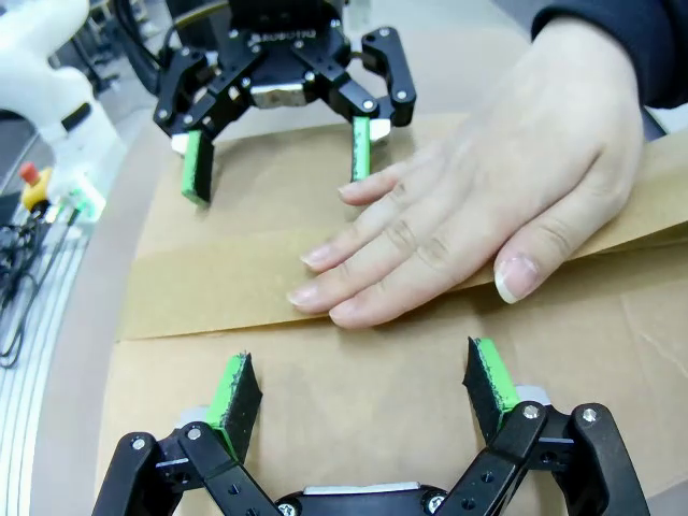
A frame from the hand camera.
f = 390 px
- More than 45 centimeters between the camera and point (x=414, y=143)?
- No
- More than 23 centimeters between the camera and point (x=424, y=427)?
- No
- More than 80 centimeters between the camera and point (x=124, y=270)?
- No
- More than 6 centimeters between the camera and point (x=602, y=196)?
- Yes
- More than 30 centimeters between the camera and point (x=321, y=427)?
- No
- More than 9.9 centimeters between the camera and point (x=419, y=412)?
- Yes
